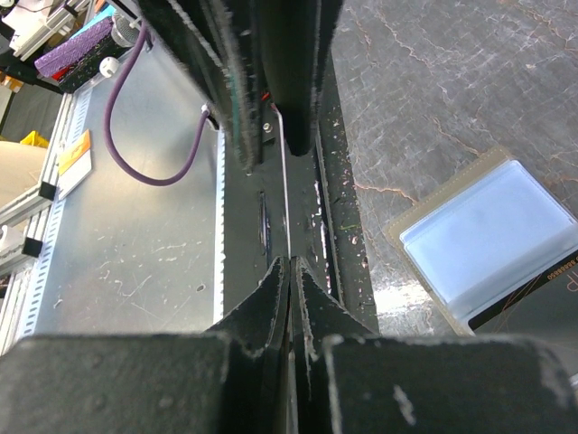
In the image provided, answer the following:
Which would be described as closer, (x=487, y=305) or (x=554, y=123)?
(x=487, y=305)

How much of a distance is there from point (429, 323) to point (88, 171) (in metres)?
0.59

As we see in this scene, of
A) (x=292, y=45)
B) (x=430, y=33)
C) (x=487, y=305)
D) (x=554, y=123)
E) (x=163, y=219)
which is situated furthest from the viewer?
(x=163, y=219)

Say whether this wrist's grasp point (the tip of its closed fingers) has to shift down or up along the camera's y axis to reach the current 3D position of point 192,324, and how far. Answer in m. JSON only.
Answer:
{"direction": "down", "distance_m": 0.090}

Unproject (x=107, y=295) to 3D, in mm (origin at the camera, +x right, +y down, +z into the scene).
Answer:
(-227, 98, 489)

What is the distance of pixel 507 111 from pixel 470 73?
0.05 meters

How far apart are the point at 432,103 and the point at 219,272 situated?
0.26m

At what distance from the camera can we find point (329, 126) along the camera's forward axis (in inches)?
15.71

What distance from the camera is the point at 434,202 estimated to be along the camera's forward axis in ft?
0.93

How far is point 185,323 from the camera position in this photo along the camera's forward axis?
0.40m

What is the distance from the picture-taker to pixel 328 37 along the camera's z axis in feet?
0.45

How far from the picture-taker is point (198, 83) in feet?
0.50

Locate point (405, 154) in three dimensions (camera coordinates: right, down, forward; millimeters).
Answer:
(101, -54, 335)

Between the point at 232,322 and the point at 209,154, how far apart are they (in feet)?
1.39

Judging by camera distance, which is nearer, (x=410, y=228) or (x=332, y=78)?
(x=410, y=228)

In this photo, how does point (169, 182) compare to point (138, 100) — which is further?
point (138, 100)

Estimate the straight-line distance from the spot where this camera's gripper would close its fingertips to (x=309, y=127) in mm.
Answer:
53

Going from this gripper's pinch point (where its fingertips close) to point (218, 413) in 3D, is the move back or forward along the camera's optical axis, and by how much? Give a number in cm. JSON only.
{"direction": "back", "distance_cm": 11.7}

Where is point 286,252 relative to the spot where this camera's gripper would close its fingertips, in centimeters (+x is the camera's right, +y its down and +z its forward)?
(-0.3, 1.6, 21.4)

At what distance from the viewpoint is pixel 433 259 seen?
27.0 centimetres

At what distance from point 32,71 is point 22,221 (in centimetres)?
98.2

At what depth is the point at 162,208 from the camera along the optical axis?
49.6 cm

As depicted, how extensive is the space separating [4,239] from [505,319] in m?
0.77

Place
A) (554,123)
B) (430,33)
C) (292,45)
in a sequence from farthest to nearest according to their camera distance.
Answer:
(430,33) → (554,123) → (292,45)

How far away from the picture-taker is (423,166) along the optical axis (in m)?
0.32

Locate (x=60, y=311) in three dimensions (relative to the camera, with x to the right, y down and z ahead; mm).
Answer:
(-314, 129, 534)

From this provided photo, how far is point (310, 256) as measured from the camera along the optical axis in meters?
0.35
